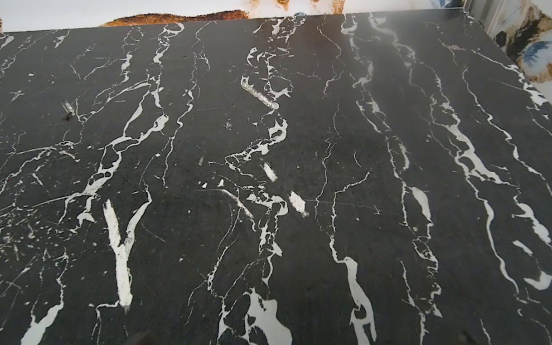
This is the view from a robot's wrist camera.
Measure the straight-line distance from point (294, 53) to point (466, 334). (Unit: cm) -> approx. 28.3 cm
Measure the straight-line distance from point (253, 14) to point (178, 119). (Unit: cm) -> approx. 22.3 cm
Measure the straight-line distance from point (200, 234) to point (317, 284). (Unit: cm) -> approx. 8.2 cm
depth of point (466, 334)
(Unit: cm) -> approx. 15.1 cm
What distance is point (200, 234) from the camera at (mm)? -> approx. 205 mm
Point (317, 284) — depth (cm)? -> approx. 17.6 cm
